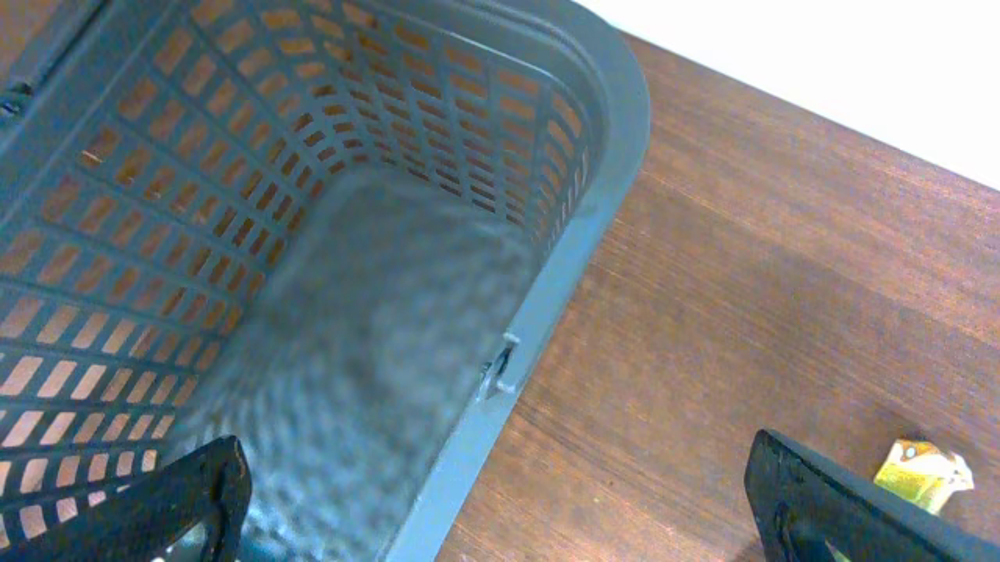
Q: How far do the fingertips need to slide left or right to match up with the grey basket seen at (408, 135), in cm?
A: Left: 7.8 centimeters
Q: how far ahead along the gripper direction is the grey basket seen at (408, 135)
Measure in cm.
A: 35.9 centimeters
